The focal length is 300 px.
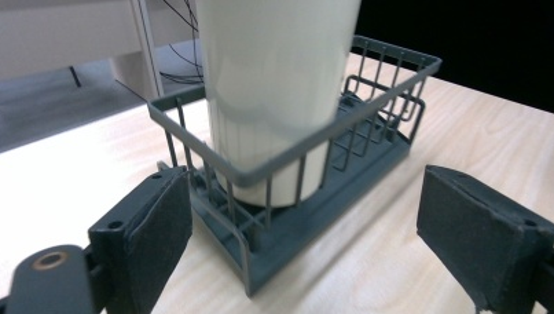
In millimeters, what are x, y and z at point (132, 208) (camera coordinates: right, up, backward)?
(-34, -12, -70)

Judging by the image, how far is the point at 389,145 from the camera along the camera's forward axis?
0.303m

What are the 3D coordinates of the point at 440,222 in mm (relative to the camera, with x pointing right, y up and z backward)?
(47, -19, -85)

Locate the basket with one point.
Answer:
(375, 165)

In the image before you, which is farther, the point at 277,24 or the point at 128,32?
the point at 128,32

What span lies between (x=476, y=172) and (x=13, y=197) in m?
0.430

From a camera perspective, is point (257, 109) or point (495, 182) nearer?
point (257, 109)

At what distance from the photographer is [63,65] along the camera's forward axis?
1.347 meters

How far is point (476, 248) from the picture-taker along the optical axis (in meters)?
0.071

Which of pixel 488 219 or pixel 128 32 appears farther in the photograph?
pixel 128 32

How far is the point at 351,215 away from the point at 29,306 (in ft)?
0.743

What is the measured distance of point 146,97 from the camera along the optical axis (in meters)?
1.765

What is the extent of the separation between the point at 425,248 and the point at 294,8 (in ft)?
0.648

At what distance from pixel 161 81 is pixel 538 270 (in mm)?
1981

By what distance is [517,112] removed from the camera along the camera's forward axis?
416mm

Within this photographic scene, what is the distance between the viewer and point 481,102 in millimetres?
434

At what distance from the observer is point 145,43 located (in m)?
1.516

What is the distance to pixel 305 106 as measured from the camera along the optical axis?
0.491 feet
